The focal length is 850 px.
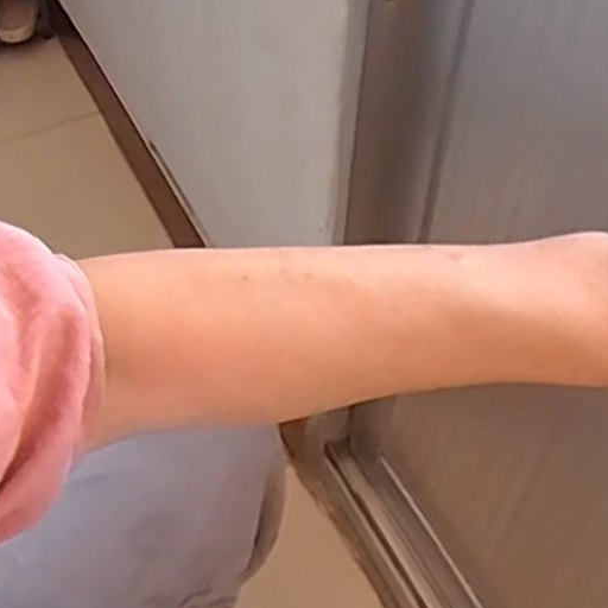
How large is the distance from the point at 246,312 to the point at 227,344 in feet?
0.045

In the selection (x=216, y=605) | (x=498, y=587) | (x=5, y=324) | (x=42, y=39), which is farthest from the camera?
(x=42, y=39)

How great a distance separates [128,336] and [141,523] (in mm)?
260

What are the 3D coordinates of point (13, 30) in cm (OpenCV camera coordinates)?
(-63.8, -60.3, 177.2)

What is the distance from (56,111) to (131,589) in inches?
48.31

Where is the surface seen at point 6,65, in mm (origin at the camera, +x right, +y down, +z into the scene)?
(-628, -504, 1707)

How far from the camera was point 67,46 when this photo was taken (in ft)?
5.653

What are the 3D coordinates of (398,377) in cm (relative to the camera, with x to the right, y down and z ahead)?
(3.4, 2.7, 33.0)

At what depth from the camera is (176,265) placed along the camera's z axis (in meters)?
0.326

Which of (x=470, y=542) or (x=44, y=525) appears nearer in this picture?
(x=44, y=525)

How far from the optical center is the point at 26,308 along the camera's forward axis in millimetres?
282

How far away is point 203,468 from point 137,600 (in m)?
0.094

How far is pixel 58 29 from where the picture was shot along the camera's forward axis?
1848mm

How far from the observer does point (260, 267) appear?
326 mm

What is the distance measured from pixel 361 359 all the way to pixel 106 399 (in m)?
0.096

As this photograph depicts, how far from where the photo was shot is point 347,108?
0.684 m

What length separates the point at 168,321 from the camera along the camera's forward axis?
1.004 feet

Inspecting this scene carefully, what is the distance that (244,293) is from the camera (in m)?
0.318

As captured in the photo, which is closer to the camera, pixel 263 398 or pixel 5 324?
pixel 5 324

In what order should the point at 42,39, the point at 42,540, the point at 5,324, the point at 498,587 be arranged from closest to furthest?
1. the point at 5,324
2. the point at 42,540
3. the point at 498,587
4. the point at 42,39

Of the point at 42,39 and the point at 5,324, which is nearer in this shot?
the point at 5,324

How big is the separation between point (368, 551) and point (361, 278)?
30.42 inches

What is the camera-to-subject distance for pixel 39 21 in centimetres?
181.2
